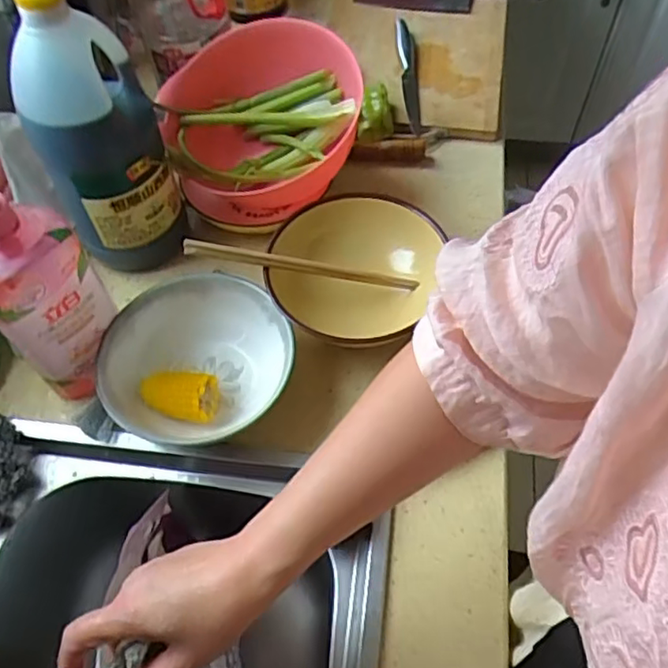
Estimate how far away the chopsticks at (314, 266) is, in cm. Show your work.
Edge pixels: (182, 246), (418, 285)
Physical size ~ 23.1 cm
Apparent size = sqrt((418 - 182)**2 + (285 - 246)**2) = 239 px
Focal length ~ 630 px
Distance from the camera = focal length * physical size / apparent size = 630 * 23.1 / 239 = 60.9 cm
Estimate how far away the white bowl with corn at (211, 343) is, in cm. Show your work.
Edge pixels: (97, 359), (294, 359)
Physical size ~ 18.3 cm
Apparent size = 294 - 97 = 197 px
Distance from the camera = focal length * physical size / apparent size = 630 * 18.3 / 197 = 58.5 cm
